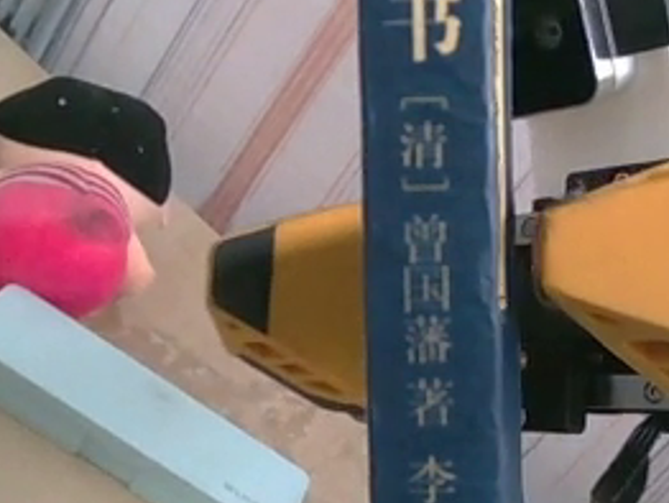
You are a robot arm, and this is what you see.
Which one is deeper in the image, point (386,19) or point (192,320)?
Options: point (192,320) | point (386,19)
point (192,320)
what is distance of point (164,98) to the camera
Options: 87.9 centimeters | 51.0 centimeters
87.9 centimeters
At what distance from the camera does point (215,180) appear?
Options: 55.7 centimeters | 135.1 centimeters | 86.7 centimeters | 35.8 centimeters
86.7 centimeters
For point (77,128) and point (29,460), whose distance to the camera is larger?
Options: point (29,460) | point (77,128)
point (77,128)
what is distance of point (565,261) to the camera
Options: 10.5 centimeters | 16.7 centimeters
16.7 centimeters
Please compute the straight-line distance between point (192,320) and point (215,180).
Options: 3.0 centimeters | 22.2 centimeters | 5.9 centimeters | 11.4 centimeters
22.2 centimeters
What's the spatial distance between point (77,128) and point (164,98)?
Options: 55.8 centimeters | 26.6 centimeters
26.6 centimeters
